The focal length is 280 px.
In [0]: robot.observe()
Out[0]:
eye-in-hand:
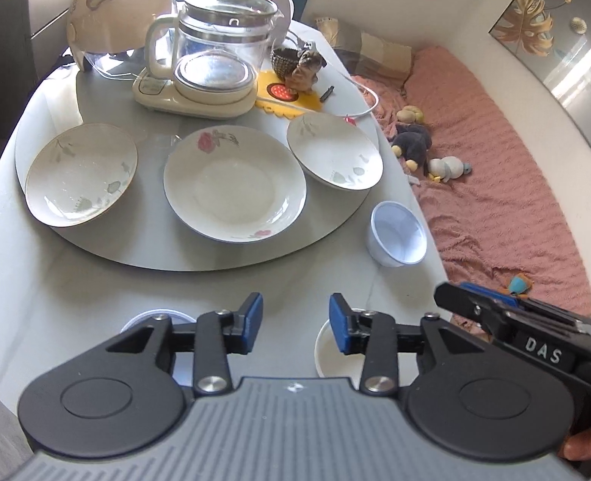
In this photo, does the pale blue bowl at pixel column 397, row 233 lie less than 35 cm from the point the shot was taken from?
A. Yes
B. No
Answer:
B.
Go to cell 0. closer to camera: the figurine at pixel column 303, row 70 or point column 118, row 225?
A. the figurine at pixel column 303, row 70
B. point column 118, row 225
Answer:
B.
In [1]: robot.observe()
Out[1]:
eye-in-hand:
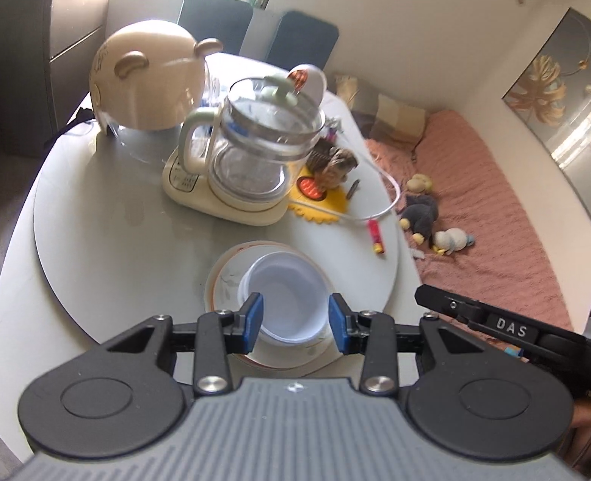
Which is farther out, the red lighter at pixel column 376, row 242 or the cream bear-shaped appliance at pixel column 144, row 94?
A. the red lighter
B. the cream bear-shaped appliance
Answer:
A.
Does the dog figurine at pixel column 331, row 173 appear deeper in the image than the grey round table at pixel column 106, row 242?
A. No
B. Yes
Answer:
B.
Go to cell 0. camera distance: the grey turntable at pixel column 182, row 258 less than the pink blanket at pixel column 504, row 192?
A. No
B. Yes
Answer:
B.
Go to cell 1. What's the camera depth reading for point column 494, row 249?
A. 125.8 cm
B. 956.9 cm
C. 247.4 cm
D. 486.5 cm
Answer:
A.
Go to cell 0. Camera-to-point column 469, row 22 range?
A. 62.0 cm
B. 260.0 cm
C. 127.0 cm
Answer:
C.
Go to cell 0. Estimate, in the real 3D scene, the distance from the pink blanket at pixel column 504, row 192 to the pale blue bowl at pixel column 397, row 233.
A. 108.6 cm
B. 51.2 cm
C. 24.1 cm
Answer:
A.
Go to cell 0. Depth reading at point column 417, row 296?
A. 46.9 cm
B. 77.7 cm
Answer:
A.
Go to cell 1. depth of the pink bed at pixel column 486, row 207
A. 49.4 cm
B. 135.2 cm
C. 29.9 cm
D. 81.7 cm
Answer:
B.
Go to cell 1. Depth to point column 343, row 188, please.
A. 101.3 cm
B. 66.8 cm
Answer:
B.
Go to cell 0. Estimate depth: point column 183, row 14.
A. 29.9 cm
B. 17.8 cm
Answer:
A.
